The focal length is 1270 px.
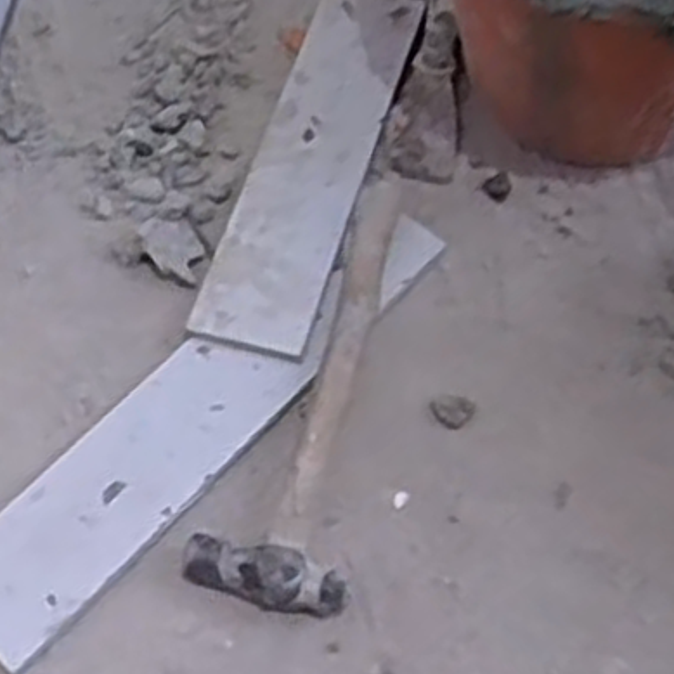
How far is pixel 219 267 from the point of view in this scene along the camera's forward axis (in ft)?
2.76

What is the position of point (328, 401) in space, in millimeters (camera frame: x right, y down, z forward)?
(-5, 38, 764)

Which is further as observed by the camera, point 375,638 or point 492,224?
point 492,224

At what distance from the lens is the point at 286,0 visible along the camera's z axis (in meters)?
0.97

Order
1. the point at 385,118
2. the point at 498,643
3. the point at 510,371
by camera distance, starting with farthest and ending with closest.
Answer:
the point at 385,118
the point at 510,371
the point at 498,643

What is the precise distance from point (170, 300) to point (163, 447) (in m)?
0.11

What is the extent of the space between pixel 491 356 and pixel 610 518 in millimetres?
127

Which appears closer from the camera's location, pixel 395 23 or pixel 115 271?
pixel 115 271

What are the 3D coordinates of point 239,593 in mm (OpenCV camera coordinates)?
(-55, 146, 729)

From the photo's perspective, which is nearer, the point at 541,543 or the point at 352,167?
the point at 541,543

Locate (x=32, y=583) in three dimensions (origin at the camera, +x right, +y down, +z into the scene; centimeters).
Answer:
(-17.6, 14.2, 73.6)

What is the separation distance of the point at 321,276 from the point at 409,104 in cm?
16.0

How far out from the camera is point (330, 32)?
93.6 cm

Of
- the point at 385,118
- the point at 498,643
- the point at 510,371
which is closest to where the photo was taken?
the point at 498,643

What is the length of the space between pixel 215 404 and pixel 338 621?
0.510ft

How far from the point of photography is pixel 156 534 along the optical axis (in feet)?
2.49

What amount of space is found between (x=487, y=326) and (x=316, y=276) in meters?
0.12

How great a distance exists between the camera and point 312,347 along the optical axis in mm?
800

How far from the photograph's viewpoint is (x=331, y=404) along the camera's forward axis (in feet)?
2.51

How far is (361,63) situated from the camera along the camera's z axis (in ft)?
3.01

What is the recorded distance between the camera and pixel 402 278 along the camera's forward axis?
839mm

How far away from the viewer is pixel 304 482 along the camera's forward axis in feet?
2.46

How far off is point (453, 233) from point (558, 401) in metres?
0.14
